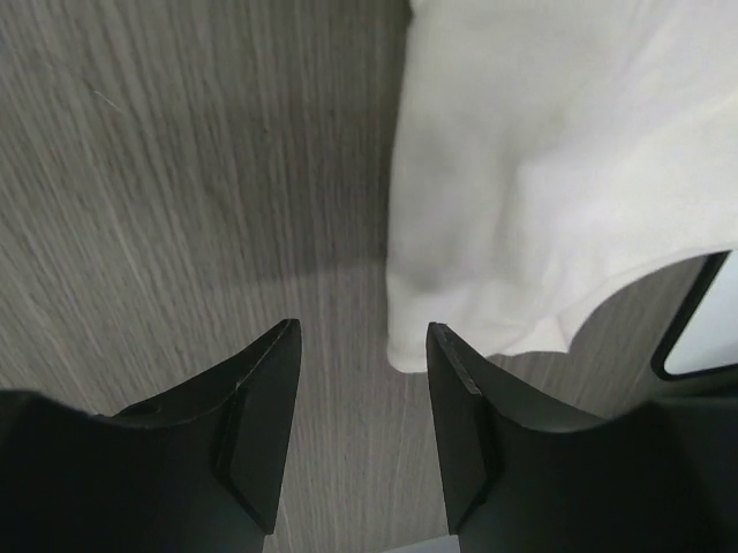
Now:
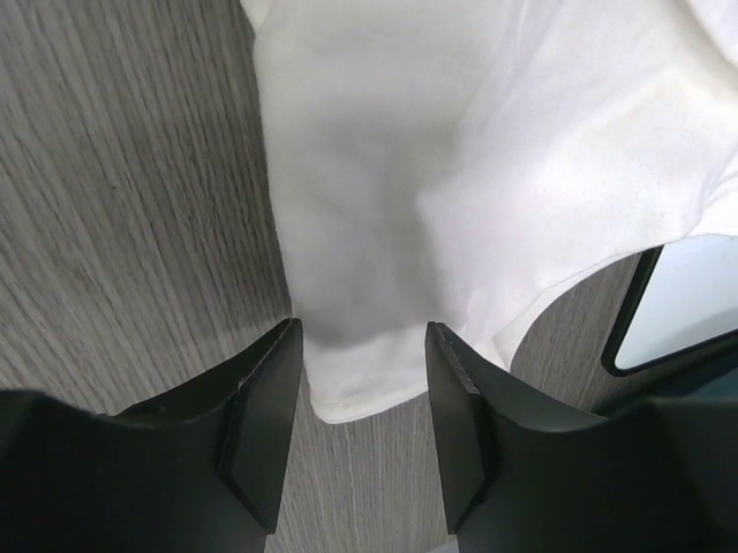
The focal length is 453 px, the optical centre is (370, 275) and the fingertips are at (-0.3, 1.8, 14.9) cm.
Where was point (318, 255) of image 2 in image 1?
[421, 211]
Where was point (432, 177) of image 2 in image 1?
[534, 153]
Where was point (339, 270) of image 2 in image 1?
[435, 228]
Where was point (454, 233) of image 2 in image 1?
[539, 209]
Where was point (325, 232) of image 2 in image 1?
[432, 194]
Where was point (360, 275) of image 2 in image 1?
[452, 236]
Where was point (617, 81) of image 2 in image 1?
[711, 81]
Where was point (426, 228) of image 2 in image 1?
[515, 200]
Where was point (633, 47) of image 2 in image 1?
[728, 51]
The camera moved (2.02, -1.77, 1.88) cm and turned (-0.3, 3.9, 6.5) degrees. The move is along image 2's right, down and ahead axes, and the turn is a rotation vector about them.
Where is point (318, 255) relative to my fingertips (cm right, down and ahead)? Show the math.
Same point in image 1: (421, 211)
Lens distortion: small
Without the rotation = (421, 211) rotated by (0.3, -3.9, -6.5) degrees = (382, 205)
Shift in x = 382 - 318 = 64 px
Pixels from centre = 382 - 370 = 12 px
Depth = (focal length * move right - pixels from centre * move ahead) / shift = (453 * 2.02 - 12 * 1.88) / 64 = (915.06 - 22.56) / 64 = 892.5 / 64 = 13.9 cm
Right of the camera = (x - centre x) * depth / focal length = (318 - 370) * 13.9 / 453 = -1.6 cm
Down from the camera = (y - centre y) * depth / focal length = (255 - 275) * 13.9 / 453 = -0.6 cm
Offset = (right, down, depth) - fingertips = (-1.6, -0.6, 13.9) - (-0.3, 1.8, 14.9) = (-1.3, -2.4, -1.0) cm
Is that point where the fingertips would close? no
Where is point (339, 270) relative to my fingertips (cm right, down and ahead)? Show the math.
Same point in image 1: (435, 228)
Lens distortion: small
Without the rotation = (435, 228) rotated by (0.3, -3.9, -6.5) degrees = (398, 221)
Shift in x = 398 - 339 = 59 px
Pixels from centre = 398 - 370 = 28 px
Depth = (focal length * move right - pixels from centre * move ahead) / shift = (453 * 2.02 - 28 * 1.88) / 59 = (915.06 - 52.64) / 59 = 862.42 / 59 = 14.6 cm
Right of the camera = (x - centre x) * depth / focal length = (339 - 370) * 14.6 / 453 = -1.0 cm
Down from the camera = (y - centre y) * depth / focal length = (270 - 275) * 14.6 / 453 = -0.2 cm
Offset = (right, down, depth) - fingertips = (-1.0, -0.2, 14.6) - (-0.3, 1.8, 14.9) = (-0.7, -2.0, -0.3) cm
Is that point where the fingertips would close? maybe
